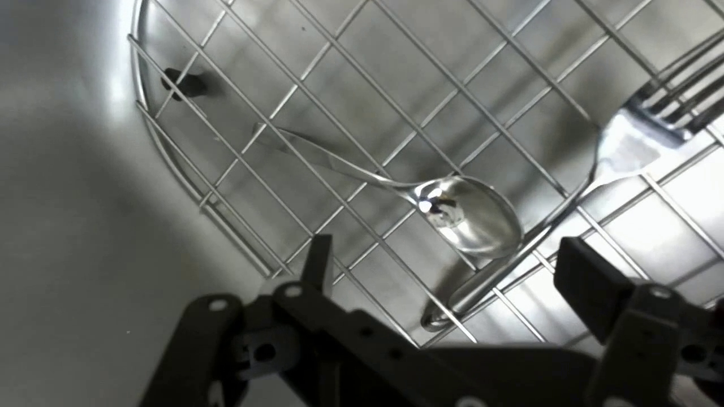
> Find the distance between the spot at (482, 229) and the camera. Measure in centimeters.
about 18.8 cm
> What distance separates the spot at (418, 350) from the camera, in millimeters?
about 86 mm
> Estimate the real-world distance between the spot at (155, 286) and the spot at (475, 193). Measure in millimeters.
about 171 mm
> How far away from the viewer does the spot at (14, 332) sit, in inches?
about 6.6 in
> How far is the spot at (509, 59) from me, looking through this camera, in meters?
about 0.191 m
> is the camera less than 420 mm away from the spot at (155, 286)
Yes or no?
yes
